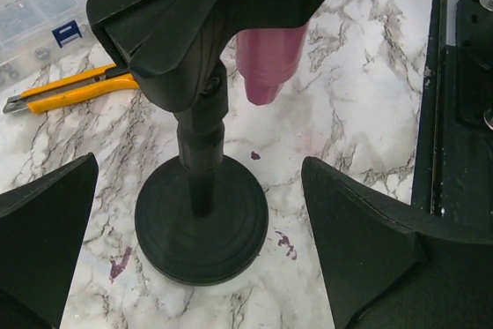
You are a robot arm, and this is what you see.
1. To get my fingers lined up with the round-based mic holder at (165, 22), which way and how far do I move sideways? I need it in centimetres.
left by 0.7 cm
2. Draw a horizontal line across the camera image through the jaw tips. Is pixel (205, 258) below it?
yes
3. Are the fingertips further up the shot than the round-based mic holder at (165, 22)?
no
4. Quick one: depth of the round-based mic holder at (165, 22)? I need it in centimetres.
9.4 cm
